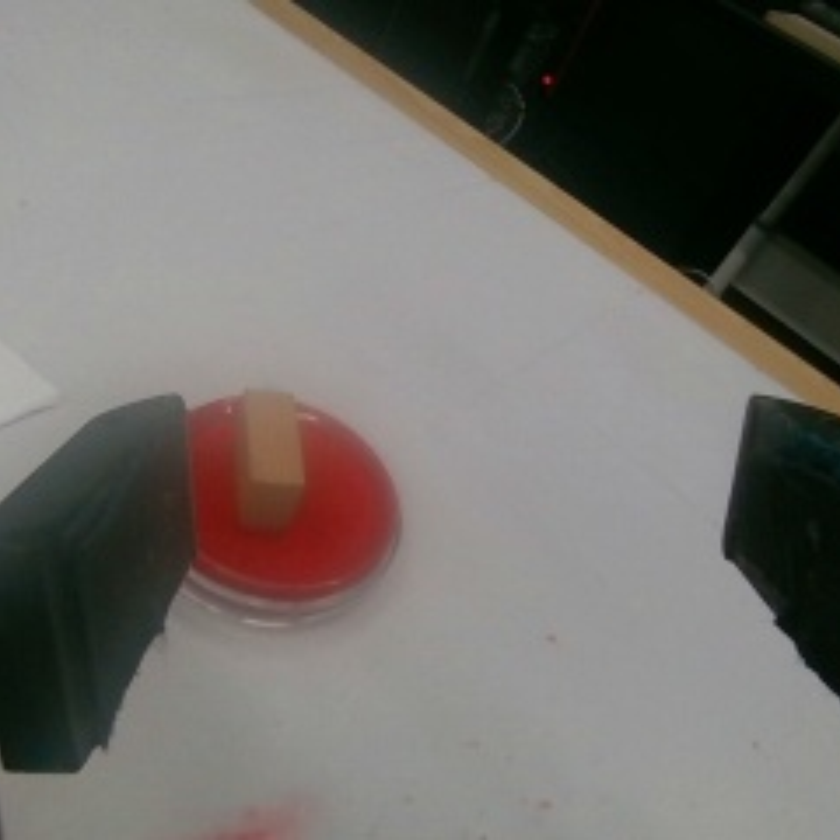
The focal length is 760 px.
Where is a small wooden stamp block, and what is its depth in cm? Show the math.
Pixel: (264, 460)
Opposite edges: (271, 393), (271, 530)
Apparent size = 530 - 393 = 137 px
Real size: about 3.9 cm
Distance = focal length * real size / apparent size = 760 * 3.9 / 137 = 21.6 cm
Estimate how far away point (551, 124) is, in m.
1.75
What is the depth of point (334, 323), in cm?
32.0
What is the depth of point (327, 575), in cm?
21.2
